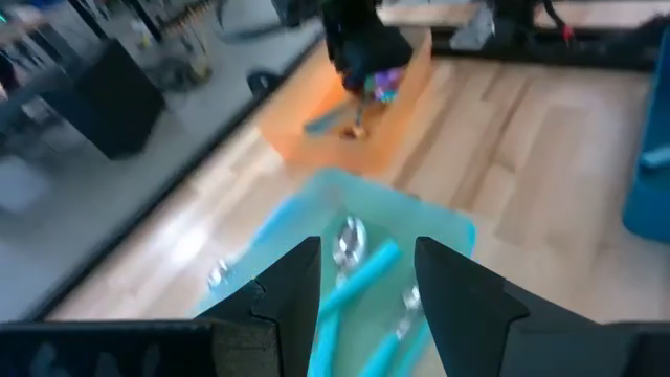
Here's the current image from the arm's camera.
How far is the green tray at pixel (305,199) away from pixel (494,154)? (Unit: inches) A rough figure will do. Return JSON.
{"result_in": 9}
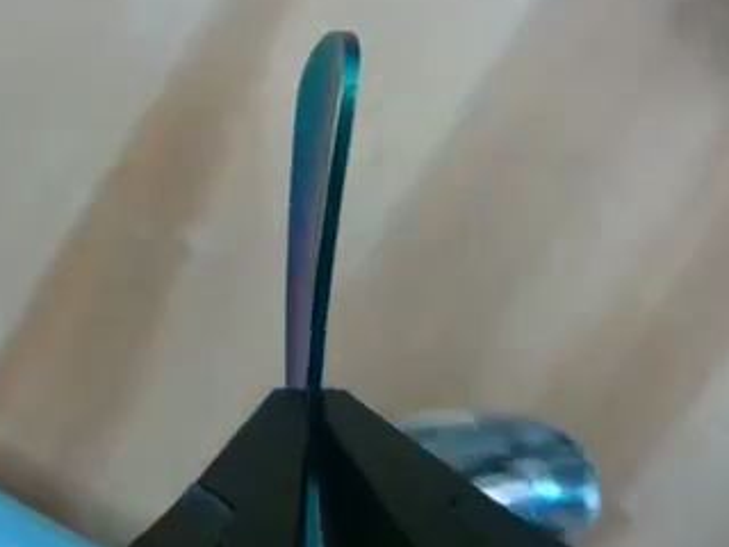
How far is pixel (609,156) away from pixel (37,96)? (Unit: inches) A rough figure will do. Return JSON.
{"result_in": 4}
